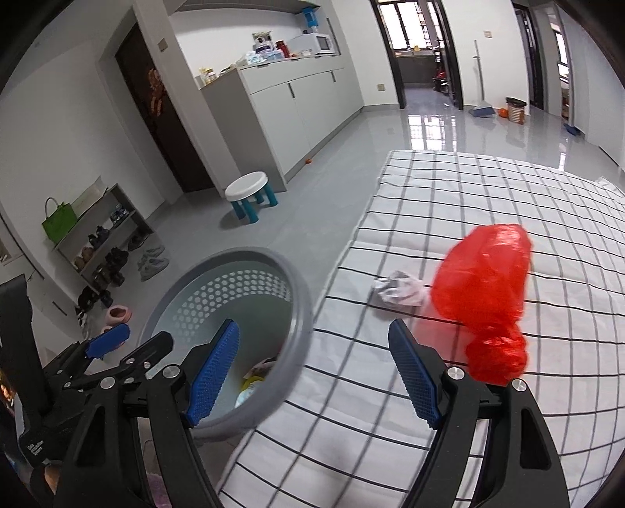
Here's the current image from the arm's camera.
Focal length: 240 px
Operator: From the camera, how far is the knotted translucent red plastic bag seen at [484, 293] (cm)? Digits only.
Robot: 14.1
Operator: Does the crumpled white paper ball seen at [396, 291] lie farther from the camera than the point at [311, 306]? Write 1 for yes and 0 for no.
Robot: 0
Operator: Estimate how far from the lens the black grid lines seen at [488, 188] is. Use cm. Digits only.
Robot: 31.0
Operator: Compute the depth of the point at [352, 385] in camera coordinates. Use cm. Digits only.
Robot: 18.9
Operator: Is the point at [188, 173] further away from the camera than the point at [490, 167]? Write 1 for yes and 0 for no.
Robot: 1
